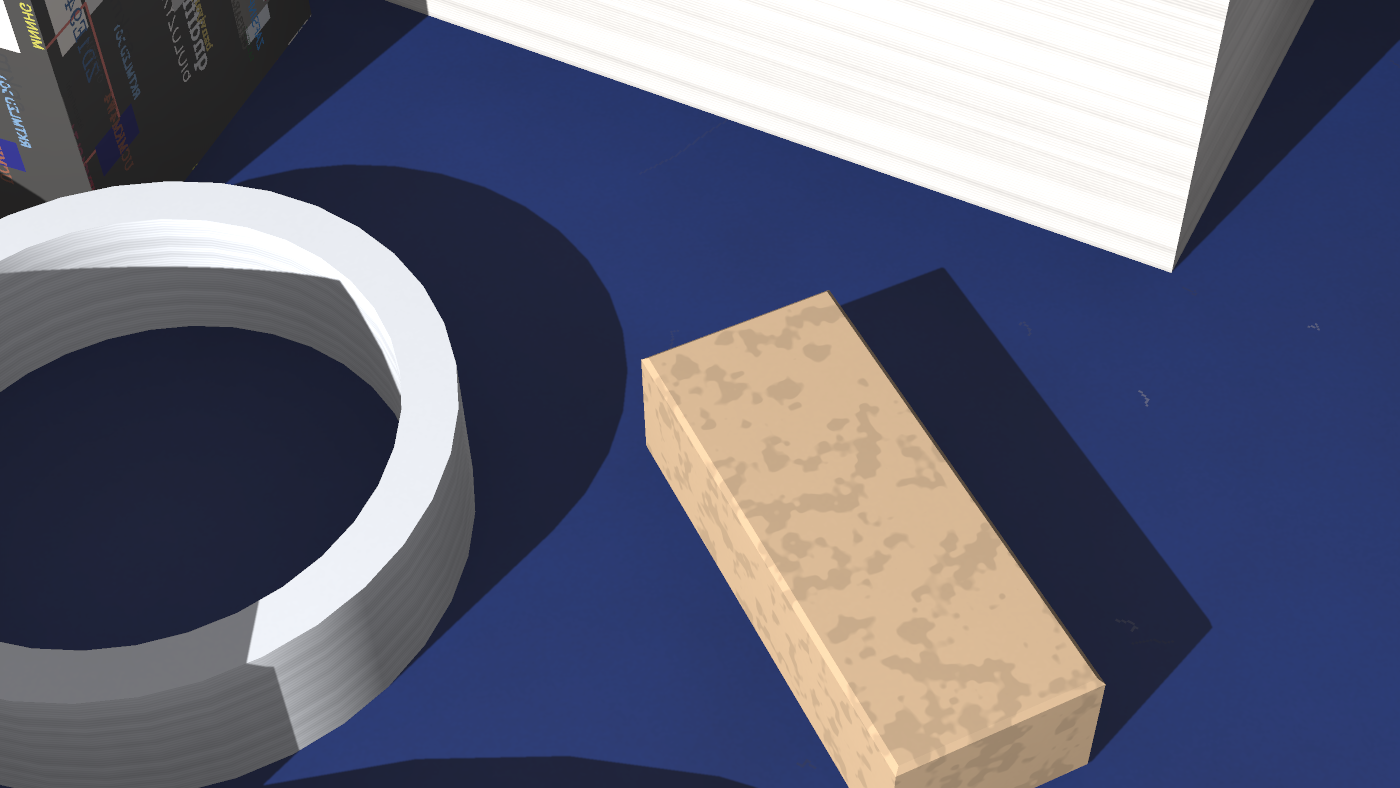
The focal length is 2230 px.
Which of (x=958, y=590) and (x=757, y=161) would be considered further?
(x=757, y=161)

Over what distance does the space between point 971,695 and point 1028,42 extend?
0.11m

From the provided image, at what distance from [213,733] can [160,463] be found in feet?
0.19

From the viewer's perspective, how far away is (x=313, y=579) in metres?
0.29

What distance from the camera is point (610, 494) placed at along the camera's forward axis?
0.33 m

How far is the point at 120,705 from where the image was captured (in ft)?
0.92

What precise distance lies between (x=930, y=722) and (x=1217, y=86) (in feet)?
0.36

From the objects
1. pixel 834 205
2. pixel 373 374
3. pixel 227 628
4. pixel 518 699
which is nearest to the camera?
pixel 227 628

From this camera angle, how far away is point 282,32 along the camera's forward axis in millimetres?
387

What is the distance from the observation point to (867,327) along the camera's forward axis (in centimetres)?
34.7

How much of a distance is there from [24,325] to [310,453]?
1.90 inches

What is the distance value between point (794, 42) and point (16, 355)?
0.13m

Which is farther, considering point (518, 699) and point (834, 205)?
point (834, 205)

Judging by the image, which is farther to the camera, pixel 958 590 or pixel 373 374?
pixel 373 374

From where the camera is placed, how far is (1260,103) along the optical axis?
0.38 meters

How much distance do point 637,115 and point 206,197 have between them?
0.260 ft

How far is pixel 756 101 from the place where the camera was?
0.37 m

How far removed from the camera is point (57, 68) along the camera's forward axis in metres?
0.33

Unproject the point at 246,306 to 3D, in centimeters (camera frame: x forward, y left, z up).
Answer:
(34.4, 7.0, 1.4)

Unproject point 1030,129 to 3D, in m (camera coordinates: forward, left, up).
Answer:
(0.346, -0.051, 0.041)

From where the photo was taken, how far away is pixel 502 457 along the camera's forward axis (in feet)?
1.09

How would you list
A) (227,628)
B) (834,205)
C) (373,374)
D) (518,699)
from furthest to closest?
(834,205) > (373,374) > (518,699) > (227,628)

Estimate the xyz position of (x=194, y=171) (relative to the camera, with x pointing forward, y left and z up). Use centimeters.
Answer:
(37.2, 8.4, 3.7)
